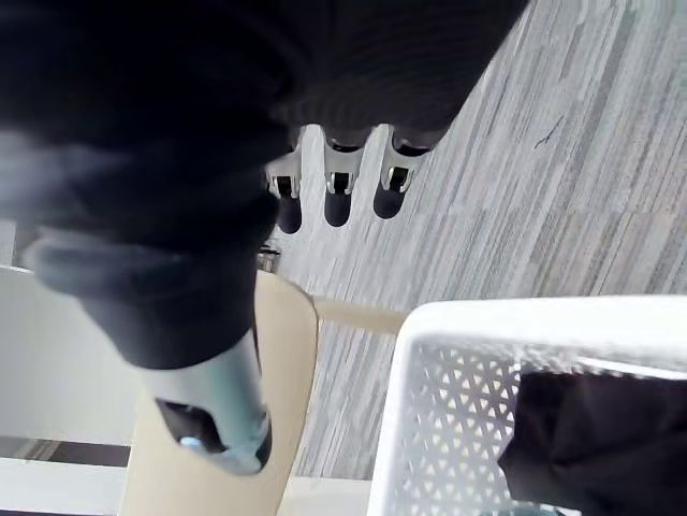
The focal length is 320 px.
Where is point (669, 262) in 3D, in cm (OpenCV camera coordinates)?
(54.8, -1.9, 52.2)

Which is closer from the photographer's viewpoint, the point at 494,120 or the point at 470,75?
the point at 470,75

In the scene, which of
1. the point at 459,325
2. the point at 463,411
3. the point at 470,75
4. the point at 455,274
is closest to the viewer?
the point at 470,75

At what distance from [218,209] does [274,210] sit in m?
0.013

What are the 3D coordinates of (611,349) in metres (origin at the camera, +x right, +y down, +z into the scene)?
(0.117, 0.032, 0.137)

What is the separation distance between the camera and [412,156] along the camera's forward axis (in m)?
0.115

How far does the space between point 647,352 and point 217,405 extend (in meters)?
0.162

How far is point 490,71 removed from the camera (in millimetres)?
1093

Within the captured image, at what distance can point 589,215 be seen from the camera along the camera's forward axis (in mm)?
667

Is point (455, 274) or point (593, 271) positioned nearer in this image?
point (593, 271)

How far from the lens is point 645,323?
0.130m

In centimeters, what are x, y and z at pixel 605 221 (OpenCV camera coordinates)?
(53.2, -10.2, 63.3)

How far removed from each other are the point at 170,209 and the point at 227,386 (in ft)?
0.130

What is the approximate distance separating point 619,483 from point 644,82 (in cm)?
75.7

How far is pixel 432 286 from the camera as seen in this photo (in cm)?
116.5

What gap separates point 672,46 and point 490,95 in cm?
54.3

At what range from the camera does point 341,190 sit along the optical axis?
159 millimetres

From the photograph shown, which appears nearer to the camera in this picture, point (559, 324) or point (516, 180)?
point (559, 324)

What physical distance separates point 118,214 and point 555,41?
1172 millimetres

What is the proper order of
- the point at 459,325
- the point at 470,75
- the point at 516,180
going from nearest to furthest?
the point at 470,75 < the point at 459,325 < the point at 516,180

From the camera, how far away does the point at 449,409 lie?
0.908ft

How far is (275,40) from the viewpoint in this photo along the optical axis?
0.157ft

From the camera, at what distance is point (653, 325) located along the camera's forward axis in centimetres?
12.8
